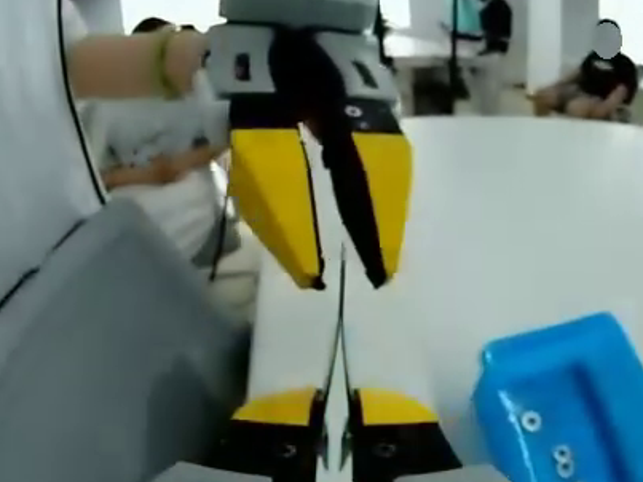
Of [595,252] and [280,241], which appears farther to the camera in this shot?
[595,252]

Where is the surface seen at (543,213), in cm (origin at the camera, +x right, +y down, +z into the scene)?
(30.0, -3.5, 38.7)

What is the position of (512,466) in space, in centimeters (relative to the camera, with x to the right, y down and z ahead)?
(11.0, 13.5, 14.2)

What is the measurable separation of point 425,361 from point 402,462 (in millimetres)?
202

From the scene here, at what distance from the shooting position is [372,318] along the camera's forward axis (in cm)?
29.1

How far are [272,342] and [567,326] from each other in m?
0.24

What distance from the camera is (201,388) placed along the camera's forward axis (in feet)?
0.76

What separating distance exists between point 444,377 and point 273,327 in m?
0.15

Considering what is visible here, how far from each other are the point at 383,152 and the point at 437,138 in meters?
0.58

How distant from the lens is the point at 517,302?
0.918 feet

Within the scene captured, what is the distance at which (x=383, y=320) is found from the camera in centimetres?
28.9

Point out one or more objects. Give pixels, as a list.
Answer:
- tweezers [340, 324]

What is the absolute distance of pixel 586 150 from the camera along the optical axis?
21.28 inches

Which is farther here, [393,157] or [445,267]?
[445,267]

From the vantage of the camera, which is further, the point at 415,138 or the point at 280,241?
the point at 415,138

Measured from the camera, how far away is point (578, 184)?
17.18 inches

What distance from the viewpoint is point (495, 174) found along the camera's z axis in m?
0.48

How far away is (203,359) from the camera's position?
9.61 inches
